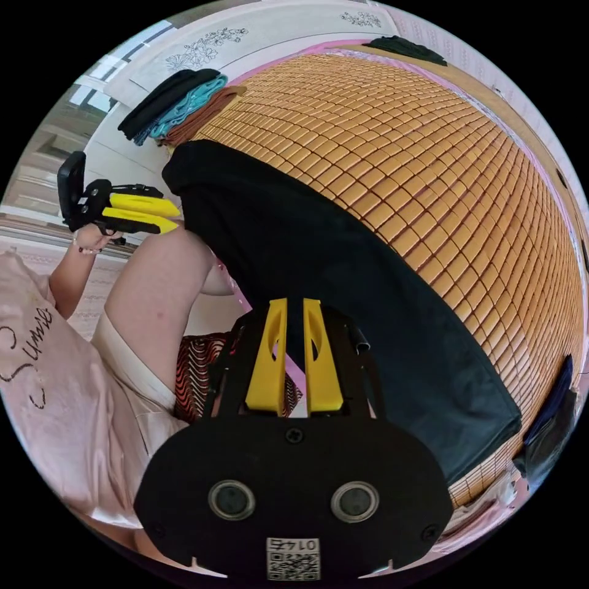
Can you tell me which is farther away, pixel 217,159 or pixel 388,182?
pixel 217,159
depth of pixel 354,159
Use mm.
236 mm
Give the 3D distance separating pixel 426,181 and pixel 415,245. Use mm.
132 mm
